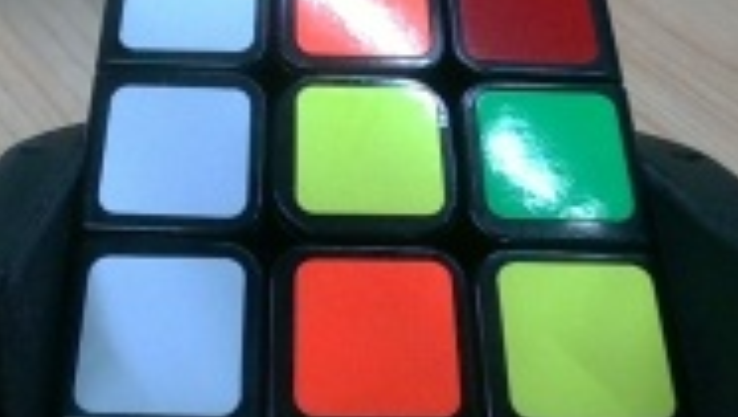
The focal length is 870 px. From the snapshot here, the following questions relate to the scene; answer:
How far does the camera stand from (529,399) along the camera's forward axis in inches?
2.78

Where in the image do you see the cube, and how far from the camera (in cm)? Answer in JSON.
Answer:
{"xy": [363, 200], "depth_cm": 7.5}

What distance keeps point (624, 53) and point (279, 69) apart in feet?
0.51

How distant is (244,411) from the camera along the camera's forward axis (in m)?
0.07

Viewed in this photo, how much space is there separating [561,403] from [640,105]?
0.492ft

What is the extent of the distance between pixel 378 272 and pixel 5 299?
2.9cm

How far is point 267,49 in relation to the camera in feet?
0.26

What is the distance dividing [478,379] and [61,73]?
139mm

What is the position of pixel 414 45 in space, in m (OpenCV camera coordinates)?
(0.004, -0.015, 0.082)

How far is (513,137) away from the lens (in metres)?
0.08

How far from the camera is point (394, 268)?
7.2 centimetres

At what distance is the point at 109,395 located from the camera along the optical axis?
0.215 feet

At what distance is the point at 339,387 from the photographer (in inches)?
2.66

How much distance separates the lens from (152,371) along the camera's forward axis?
6.6 cm

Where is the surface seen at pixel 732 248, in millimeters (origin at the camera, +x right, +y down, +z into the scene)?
(28, 3, 71)
